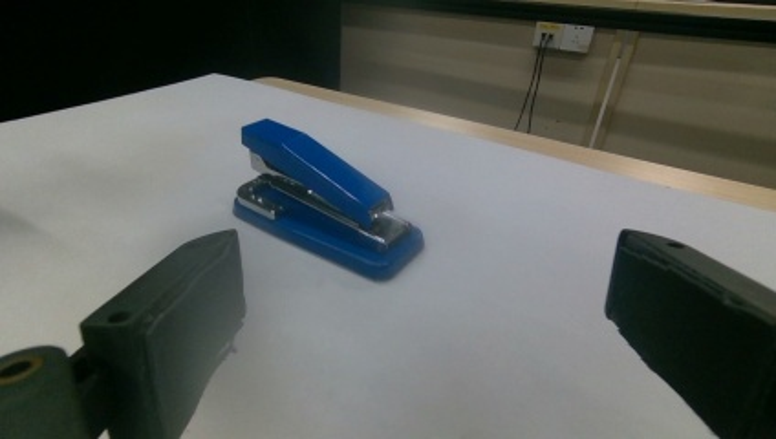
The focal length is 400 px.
Measuring horizontal pixel position from the image's left edge, is the socket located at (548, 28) nearer to that edge than the blue stapler?
Answer: no
From the camera's view, to catch the socket before it topples sideways into the blue stapler, put the support on its right or left side?
Answer: left
When rendering a z-buffer whose values increase with distance from the camera, which has the smaller value, the blue stapler or the socket?
Answer: the blue stapler
Comparing closeness to the camera, which of these claims is accurate: the blue stapler is nearer or the socket is nearer?
Answer: the blue stapler is nearer
